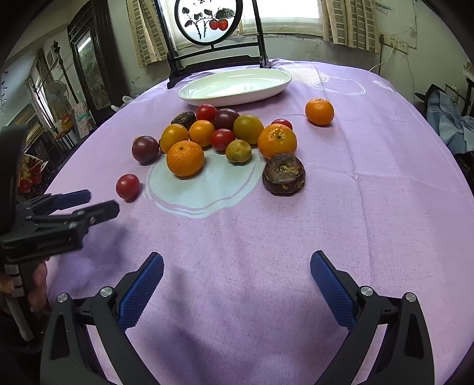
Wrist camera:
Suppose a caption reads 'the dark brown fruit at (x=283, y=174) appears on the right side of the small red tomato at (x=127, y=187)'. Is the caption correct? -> Yes.
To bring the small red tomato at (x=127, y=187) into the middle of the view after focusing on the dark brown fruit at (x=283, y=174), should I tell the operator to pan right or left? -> Left.
